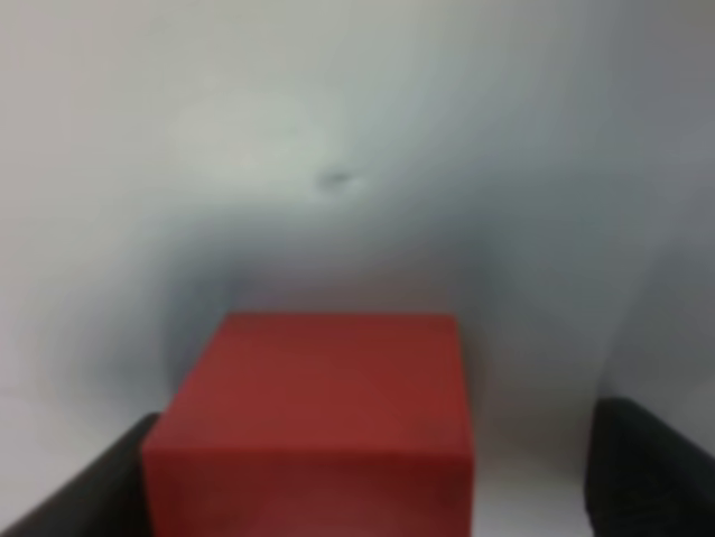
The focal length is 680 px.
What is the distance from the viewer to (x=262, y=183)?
0.11 m

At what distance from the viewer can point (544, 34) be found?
10.2cm

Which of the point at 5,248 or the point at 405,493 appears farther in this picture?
the point at 5,248

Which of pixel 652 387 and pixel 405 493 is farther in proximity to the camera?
pixel 652 387

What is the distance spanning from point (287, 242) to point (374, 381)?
0.094ft

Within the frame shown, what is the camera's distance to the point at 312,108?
4.20 inches

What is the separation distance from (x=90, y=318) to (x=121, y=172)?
2.7 centimetres

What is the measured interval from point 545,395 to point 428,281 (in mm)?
29

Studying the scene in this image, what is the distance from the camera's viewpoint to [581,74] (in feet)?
0.34

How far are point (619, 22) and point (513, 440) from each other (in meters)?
0.07

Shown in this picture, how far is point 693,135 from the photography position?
10.5cm

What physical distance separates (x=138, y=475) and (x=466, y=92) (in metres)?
0.08

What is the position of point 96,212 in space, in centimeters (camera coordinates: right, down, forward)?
(-4.3, -0.9, 11.4)

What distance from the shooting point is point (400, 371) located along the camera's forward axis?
102 mm

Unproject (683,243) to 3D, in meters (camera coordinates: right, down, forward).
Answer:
(0.052, -0.004, 0.110)

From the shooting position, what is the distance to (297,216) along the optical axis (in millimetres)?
112

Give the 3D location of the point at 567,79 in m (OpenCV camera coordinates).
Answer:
(0.032, -0.028, 0.103)

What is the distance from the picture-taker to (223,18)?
0.10 m

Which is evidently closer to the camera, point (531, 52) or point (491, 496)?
point (531, 52)

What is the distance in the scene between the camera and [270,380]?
0.330ft

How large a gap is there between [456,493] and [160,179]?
67 millimetres
